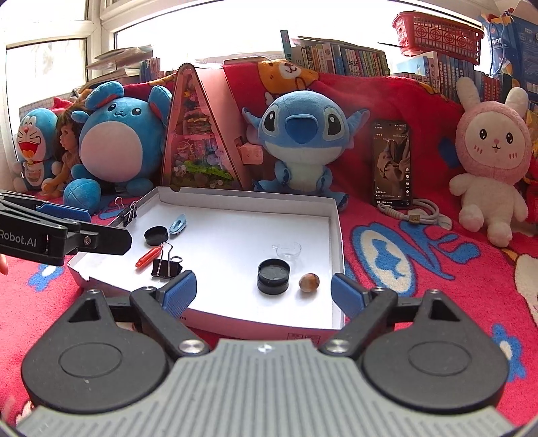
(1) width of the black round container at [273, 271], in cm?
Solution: 3.2
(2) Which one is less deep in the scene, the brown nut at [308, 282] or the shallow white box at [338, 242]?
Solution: brown nut
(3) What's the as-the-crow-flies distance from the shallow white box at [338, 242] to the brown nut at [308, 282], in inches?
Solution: 2.6
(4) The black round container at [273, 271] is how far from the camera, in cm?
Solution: 25.9
